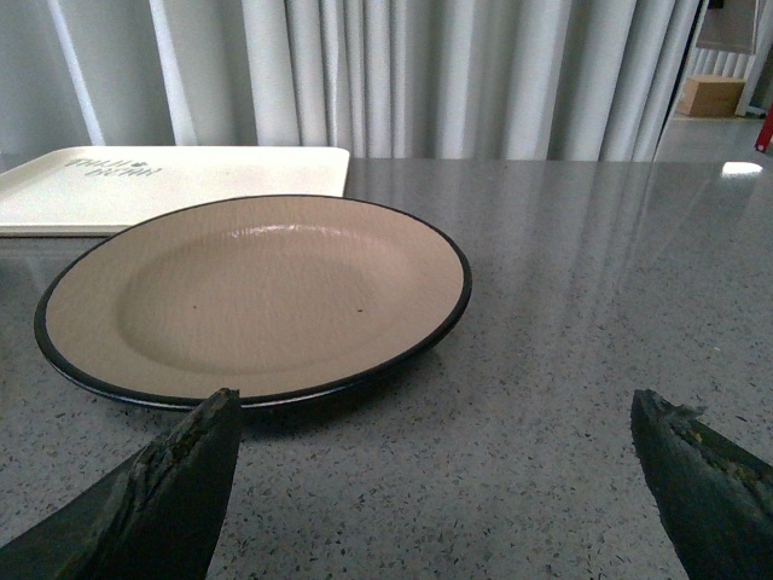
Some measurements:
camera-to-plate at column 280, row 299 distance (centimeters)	29.1
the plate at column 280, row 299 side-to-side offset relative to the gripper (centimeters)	left by 7.3
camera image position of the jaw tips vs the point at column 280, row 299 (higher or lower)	lower
